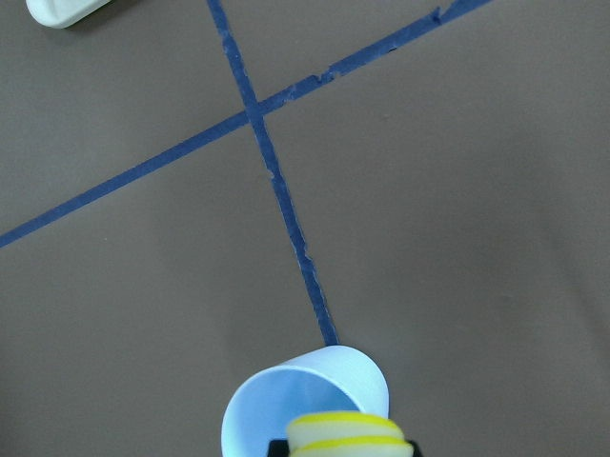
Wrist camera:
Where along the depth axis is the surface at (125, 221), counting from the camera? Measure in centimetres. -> 33.5
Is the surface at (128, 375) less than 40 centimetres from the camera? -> Yes.
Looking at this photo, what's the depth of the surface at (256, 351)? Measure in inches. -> 11.7
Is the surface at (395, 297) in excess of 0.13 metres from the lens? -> Yes.
